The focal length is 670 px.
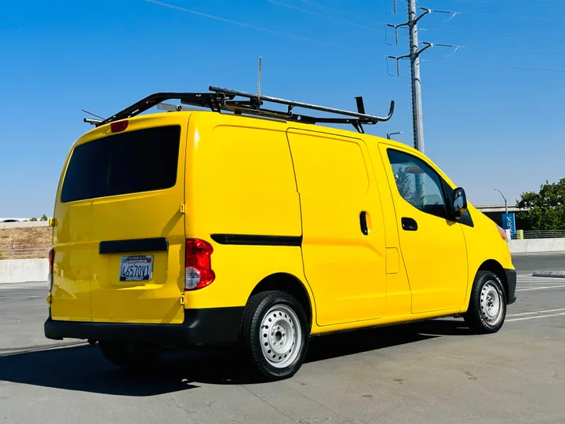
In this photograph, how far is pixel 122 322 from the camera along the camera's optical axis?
5527 millimetres

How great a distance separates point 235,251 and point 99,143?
180 centimetres

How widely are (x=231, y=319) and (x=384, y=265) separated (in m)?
2.03

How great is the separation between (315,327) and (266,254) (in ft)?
3.01

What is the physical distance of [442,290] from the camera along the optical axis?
750 centimetres

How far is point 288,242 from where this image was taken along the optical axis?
587 centimetres

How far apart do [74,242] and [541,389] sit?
4.14 meters

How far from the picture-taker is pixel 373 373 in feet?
19.7

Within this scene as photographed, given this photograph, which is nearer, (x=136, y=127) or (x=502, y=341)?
(x=136, y=127)

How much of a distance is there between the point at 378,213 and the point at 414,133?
2013 centimetres

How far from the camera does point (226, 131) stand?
570 cm

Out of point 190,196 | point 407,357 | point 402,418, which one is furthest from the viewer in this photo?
point 407,357

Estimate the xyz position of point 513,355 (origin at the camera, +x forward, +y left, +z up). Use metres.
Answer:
(6.70, -2.30, -1.42)

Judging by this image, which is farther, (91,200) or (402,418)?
(91,200)

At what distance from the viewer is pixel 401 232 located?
7.04 meters

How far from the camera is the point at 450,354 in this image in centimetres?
686

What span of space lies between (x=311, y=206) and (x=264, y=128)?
0.82 metres

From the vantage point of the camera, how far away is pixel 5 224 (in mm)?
74125

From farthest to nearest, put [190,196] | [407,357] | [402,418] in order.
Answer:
[407,357], [190,196], [402,418]

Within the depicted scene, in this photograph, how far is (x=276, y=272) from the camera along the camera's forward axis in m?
5.70

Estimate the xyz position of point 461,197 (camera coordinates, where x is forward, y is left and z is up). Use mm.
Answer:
(7879, -2096, 170)

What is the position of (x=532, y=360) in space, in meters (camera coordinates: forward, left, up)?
(6.40, -2.37, -1.41)

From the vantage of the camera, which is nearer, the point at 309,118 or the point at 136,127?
the point at 136,127
